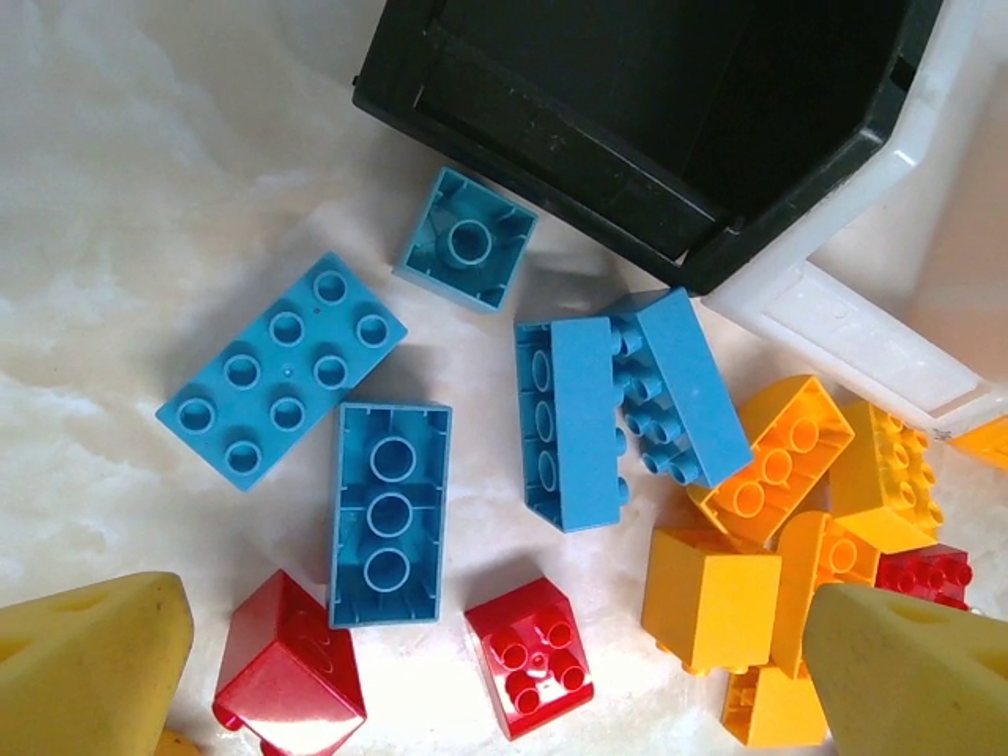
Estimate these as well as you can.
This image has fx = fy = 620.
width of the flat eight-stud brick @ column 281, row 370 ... 31mm
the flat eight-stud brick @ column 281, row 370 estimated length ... 64mm
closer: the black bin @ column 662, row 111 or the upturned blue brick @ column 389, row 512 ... the upturned blue brick
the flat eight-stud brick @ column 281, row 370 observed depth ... 168mm
